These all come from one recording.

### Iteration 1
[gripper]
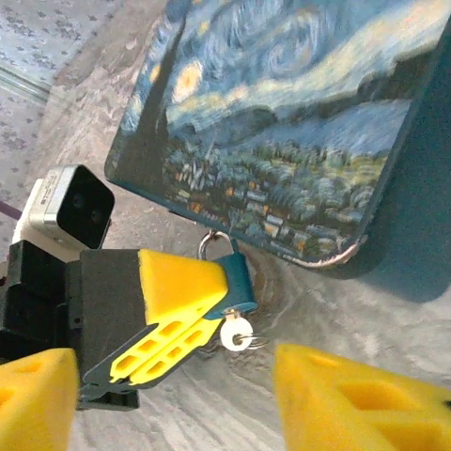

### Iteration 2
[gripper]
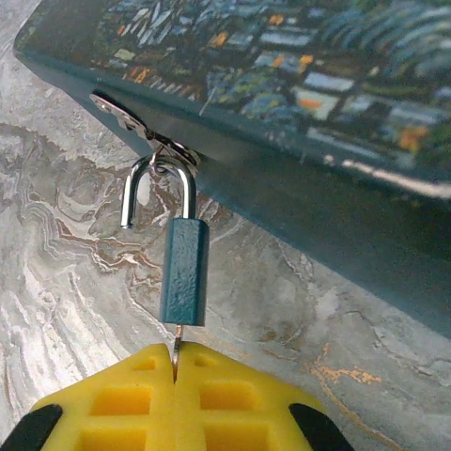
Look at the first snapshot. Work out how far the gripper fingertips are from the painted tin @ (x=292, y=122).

8.1 centimeters from the fingertips.

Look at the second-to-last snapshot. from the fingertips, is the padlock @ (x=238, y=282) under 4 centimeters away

No.

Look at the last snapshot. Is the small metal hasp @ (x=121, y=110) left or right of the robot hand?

For the small metal hasp @ (x=121, y=110), it's left.

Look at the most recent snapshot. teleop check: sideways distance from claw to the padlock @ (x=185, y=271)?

Best guess: 0.2 centimeters to the right.

